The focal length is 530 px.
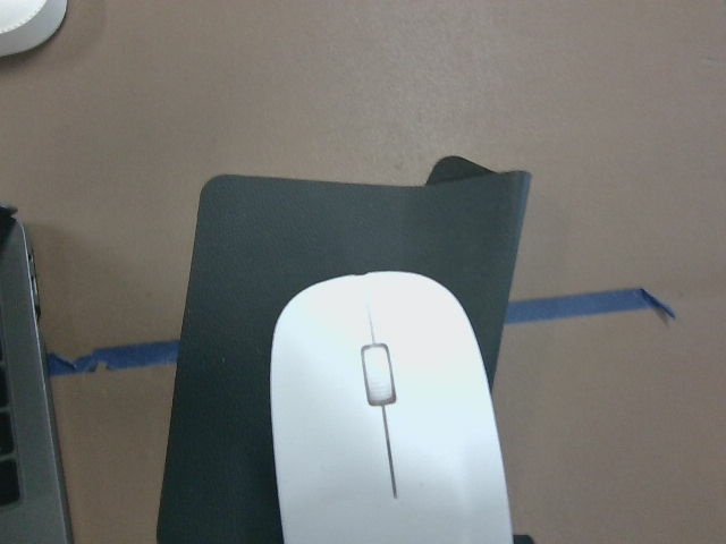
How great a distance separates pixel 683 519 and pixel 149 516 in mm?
219

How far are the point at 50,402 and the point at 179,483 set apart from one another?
63 millimetres

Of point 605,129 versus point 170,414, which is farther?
point 605,129

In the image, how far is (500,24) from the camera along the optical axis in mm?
269

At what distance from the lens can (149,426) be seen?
0.722ft

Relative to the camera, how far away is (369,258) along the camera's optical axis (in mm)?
238

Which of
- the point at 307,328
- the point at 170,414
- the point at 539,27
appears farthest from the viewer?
the point at 539,27

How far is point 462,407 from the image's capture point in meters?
0.163

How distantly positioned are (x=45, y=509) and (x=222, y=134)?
175 millimetres

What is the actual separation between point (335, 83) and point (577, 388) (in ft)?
0.595

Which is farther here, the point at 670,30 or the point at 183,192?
the point at 670,30

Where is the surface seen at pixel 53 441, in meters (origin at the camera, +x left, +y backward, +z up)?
(0.125, -0.212, -0.067)

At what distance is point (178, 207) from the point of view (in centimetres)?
24.1

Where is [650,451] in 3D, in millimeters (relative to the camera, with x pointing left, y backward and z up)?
(-121, -223, -75)

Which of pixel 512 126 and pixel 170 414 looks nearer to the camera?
pixel 170 414

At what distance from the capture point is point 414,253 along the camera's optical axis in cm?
23.8

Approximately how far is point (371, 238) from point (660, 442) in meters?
0.152

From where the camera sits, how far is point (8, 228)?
0.749 feet

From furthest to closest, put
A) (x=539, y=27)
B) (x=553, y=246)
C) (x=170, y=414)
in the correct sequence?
1. (x=539, y=27)
2. (x=553, y=246)
3. (x=170, y=414)

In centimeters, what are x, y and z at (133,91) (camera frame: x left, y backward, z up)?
(11.1, -25.4, 8.9)

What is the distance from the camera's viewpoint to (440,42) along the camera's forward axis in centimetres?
26.6

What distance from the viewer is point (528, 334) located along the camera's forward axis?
0.233 m

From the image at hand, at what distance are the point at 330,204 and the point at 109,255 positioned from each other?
101 mm
